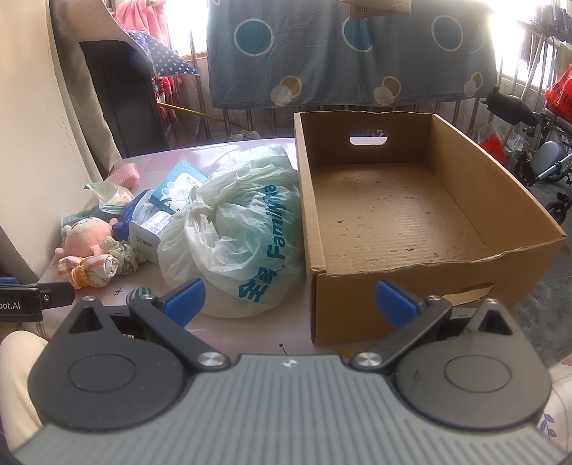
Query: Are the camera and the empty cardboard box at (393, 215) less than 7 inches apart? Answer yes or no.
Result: No
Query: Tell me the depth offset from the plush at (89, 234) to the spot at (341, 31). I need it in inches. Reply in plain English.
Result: Compared with the plush at (89, 234), the spot at (341, 31) is farther from the lens by 30.1 inches.
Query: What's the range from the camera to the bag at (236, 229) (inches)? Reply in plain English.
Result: The bag at (236, 229) lies at roughly 11.6 inches from the camera.
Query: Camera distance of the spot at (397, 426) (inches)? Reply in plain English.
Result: The z-distance from the camera to the spot at (397, 426) is 1.4 inches.
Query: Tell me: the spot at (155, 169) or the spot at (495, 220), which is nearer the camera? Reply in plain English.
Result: The spot at (155, 169) and the spot at (495, 220) differ in depth, and the closer of them is the spot at (495, 220).
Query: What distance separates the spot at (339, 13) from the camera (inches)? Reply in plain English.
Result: In camera coordinates, the spot at (339, 13) has a depth of 41.1 inches.
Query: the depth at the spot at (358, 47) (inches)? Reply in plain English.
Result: The distance from the camera to the spot at (358, 47) comes out to 45.4 inches.
